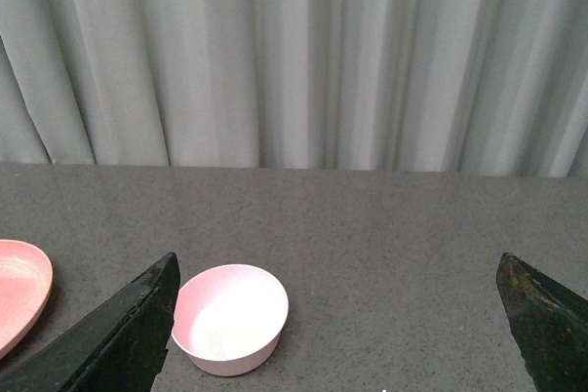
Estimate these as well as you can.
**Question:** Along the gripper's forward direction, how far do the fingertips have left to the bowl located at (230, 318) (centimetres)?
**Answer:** 22.1 cm

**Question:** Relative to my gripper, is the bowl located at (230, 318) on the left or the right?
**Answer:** left

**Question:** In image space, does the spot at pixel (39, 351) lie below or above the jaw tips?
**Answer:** below

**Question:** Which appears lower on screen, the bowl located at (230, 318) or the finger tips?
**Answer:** the bowl located at (230, 318)

